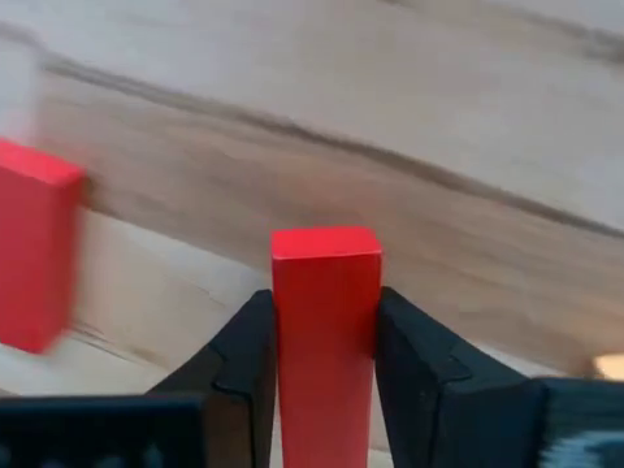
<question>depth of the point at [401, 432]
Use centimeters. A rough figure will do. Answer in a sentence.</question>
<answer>The point at [401, 432] is at a depth of 8 cm.</answer>
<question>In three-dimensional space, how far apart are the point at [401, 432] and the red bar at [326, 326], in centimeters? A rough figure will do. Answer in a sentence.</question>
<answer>The actual distance between the point at [401, 432] and the red bar at [326, 326] is close to 3 cm.</answer>
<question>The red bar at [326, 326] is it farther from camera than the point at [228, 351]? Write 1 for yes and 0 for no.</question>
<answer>1</answer>
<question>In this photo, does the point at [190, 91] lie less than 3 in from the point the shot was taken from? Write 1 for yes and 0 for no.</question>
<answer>0</answer>
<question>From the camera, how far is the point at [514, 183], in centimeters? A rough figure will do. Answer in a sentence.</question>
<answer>The point at [514, 183] lies at roughly 11 cm from the camera.</answer>
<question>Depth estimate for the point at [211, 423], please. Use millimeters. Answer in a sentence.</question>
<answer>Seen from the camera, the point at [211, 423] lies at a depth of 42 mm.</answer>
